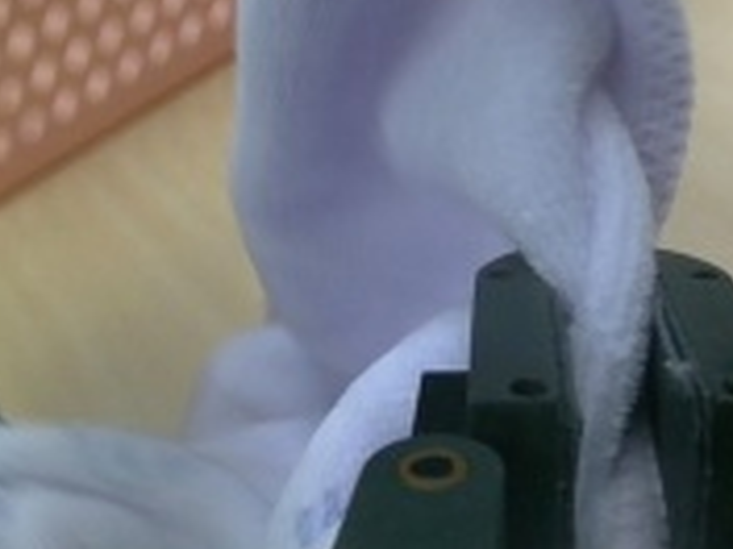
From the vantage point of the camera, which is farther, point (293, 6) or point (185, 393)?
point (185, 393)

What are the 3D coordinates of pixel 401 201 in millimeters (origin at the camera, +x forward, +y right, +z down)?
(144, 6, -12)

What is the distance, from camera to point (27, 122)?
38.8 cm

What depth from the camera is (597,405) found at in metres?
0.09

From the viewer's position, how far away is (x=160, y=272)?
0.33m

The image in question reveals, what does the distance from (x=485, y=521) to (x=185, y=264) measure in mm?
281

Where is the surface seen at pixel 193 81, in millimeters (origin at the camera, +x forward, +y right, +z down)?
(415, -74, -85)

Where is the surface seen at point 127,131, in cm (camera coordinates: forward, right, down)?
(40.6, -9.9, -6.1)

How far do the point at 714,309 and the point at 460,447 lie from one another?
0.108ft

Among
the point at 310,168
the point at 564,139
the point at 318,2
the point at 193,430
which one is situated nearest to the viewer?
the point at 564,139

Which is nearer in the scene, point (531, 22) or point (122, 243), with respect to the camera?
point (531, 22)

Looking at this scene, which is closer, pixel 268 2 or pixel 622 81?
pixel 622 81

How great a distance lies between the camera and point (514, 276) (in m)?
0.10

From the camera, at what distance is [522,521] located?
0.245ft

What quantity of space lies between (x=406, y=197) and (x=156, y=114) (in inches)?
11.37

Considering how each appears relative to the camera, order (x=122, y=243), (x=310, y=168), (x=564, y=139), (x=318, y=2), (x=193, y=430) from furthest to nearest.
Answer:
1. (x=122, y=243)
2. (x=193, y=430)
3. (x=310, y=168)
4. (x=318, y=2)
5. (x=564, y=139)

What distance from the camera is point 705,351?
0.08m

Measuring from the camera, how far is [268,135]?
0.469ft

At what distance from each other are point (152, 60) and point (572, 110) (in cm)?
33.2

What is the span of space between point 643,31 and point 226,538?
0.14m

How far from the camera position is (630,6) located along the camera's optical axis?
0.09 meters

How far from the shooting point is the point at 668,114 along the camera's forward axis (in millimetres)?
100

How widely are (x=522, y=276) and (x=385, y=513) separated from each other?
40mm
